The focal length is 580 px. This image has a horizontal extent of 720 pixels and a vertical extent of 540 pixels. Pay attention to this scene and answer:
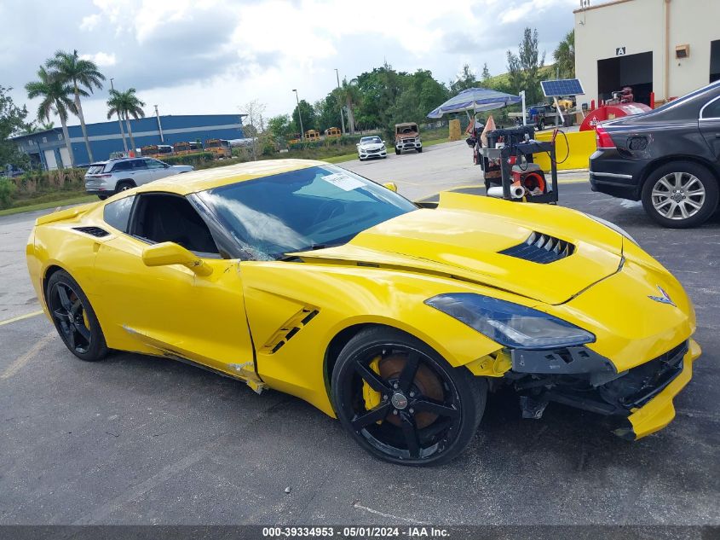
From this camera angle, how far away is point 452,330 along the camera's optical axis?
2.28 meters

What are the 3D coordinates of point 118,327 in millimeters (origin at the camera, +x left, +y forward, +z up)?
(1645, 3924, -388)

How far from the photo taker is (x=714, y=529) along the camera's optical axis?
2.02 m

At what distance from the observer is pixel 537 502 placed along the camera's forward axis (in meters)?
2.29

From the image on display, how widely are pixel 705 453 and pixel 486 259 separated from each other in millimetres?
1226

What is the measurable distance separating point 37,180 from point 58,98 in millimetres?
22194

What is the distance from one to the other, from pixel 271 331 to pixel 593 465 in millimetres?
1578

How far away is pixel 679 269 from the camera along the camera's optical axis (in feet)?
16.3

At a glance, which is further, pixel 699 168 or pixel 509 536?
pixel 699 168

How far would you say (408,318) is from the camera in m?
2.36

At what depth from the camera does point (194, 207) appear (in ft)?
11.0

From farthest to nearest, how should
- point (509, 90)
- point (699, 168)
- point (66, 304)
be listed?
1. point (509, 90)
2. point (699, 168)
3. point (66, 304)

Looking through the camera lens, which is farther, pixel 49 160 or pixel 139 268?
pixel 49 160

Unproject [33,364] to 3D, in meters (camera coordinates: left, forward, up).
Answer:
(2.57, 4.55, -0.75)

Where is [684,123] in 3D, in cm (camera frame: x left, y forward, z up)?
(-343, 610, 155)

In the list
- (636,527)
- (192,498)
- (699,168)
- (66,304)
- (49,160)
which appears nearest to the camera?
(636,527)

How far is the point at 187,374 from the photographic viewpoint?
4008mm

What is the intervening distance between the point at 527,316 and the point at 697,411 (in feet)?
3.83

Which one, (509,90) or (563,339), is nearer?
(563,339)

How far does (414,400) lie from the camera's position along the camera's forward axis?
2.48 meters

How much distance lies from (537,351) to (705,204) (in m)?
5.03

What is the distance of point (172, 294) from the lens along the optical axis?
334 cm

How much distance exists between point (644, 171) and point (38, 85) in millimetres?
55162
